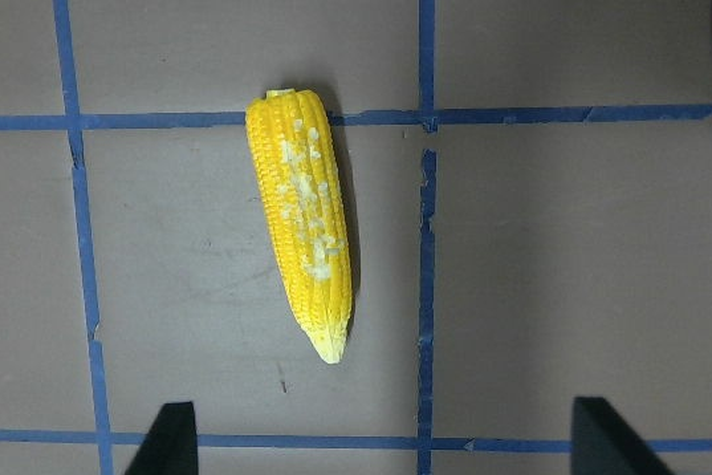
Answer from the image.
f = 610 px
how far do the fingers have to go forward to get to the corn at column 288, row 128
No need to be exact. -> 21 cm
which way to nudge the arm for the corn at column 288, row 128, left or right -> left
